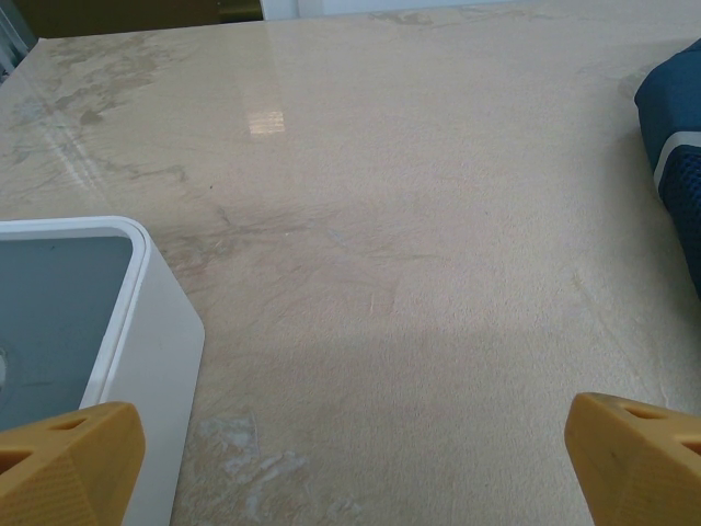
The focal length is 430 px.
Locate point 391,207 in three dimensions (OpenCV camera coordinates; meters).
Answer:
(0.024, -0.028, 0.225)

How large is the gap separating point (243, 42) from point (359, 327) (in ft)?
0.931

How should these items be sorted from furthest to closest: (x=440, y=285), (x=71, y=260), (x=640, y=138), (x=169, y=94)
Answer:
1. (x=169, y=94)
2. (x=640, y=138)
3. (x=440, y=285)
4. (x=71, y=260)

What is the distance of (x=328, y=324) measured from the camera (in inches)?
7.26

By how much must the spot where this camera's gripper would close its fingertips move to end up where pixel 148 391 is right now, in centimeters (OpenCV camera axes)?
(-6.1, 0.6, 3.6)

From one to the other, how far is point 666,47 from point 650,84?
0.111 metres

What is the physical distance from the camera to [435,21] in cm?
35.2

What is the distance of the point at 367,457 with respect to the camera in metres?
0.151

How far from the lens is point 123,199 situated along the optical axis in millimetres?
242

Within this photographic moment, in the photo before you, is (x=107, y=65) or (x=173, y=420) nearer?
(x=173, y=420)

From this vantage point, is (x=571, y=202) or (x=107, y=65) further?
(x=107, y=65)

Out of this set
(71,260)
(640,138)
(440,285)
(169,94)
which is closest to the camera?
(71,260)

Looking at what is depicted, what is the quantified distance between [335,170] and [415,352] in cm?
11.9

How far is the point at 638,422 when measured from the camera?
0.074 m

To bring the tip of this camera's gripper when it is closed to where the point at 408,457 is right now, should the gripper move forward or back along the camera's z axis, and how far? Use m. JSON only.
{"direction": "forward", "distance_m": 0.056}

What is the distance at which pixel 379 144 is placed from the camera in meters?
0.258

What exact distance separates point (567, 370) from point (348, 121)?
19.1cm

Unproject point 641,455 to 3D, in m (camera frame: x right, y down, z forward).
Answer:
(0.049, 0.032, 0.070)

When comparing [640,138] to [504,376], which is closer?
[504,376]

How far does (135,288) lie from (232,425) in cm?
6.6

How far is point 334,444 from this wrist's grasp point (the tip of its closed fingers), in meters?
0.069

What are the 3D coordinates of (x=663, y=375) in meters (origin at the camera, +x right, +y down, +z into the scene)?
(0.122, 0.044, 0.162)

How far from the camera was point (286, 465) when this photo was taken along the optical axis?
0.495 ft

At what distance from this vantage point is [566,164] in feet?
0.776

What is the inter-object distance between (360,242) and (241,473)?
0.113m

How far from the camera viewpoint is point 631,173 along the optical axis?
0.754ft

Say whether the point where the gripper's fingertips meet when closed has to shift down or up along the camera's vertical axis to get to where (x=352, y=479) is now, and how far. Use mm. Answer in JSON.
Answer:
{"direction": "down", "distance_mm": 41}
